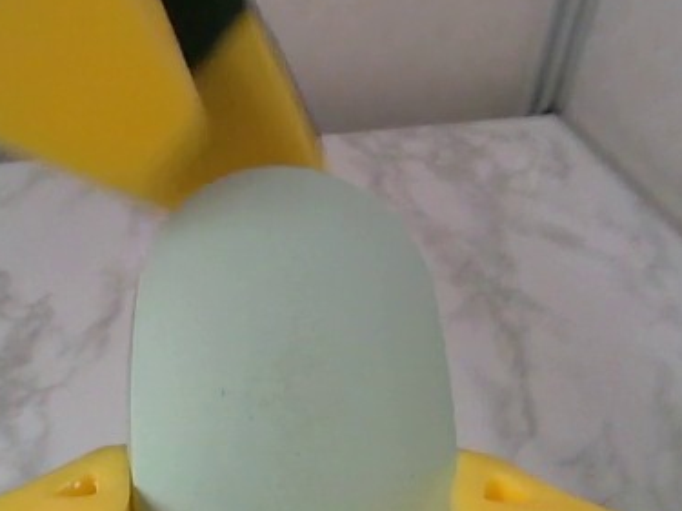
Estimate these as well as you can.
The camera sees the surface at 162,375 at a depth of 3 in.
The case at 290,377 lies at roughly 3 in from the camera.
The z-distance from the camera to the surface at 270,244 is 4 in.
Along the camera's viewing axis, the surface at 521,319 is 22 in out.
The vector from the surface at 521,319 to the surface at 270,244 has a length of 20 in.
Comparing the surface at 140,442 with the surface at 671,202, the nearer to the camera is the surface at 140,442.
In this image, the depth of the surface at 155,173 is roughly 4 in.
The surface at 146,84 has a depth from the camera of 3 in.
